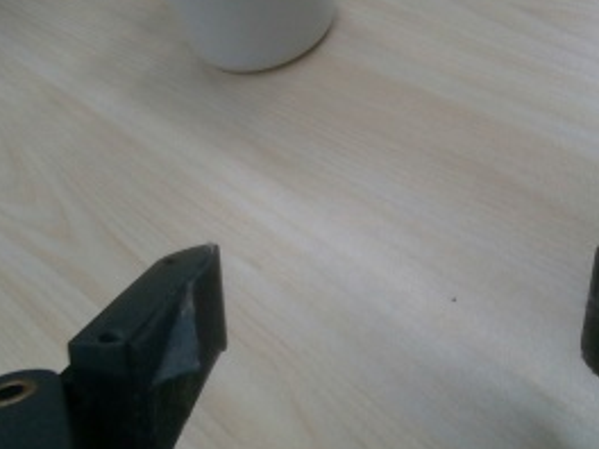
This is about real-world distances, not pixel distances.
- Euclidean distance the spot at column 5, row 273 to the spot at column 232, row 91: 0.113 meters
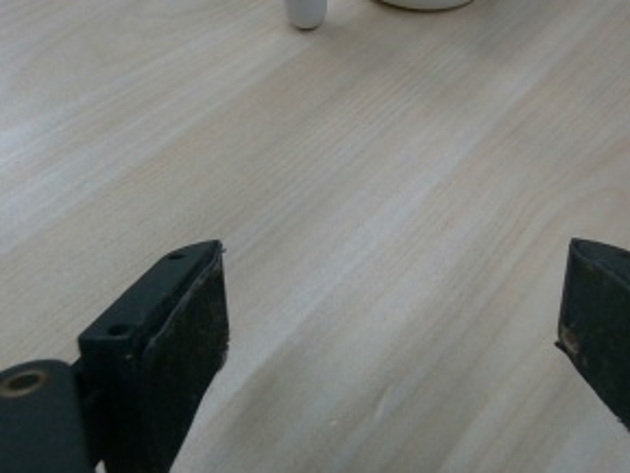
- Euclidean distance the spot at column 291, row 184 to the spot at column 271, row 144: 0.019 meters
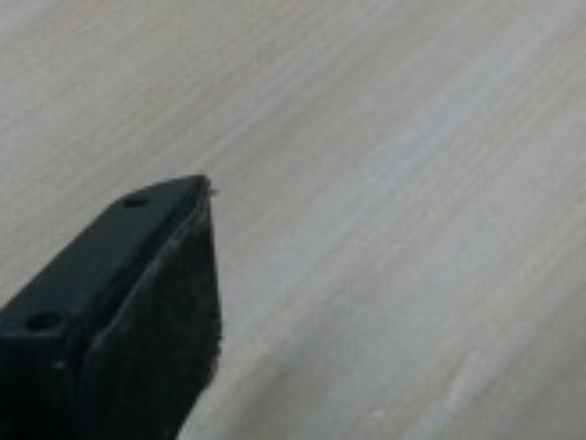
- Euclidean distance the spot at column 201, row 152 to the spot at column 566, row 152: 0.065 meters
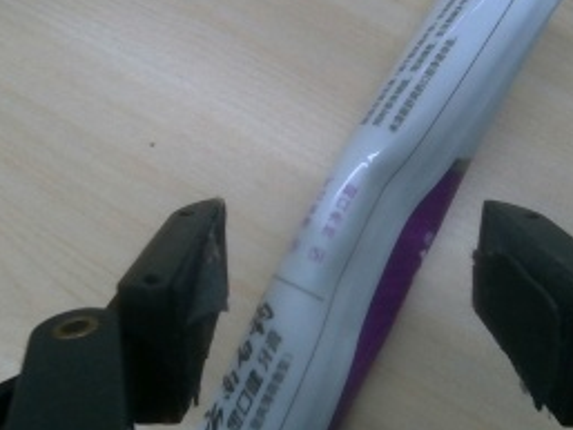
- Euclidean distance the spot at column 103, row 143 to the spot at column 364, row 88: 0.083 meters
